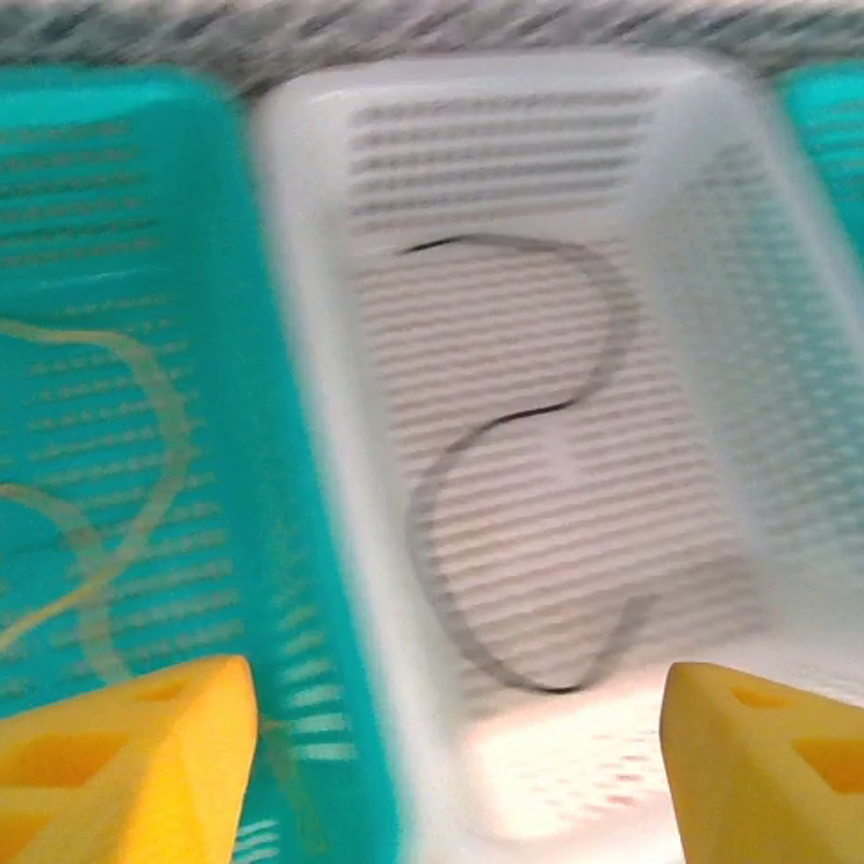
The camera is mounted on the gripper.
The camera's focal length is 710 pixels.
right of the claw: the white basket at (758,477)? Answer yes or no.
yes
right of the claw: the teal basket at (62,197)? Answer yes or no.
no
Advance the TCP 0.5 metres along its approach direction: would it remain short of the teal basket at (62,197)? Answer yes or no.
no
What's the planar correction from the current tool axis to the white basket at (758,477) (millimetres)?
right by 166 millimetres / down by 119 millimetres
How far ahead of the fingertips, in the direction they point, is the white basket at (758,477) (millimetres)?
273 millimetres
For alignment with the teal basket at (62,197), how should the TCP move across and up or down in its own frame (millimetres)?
left by 191 millimetres / up by 28 millimetres
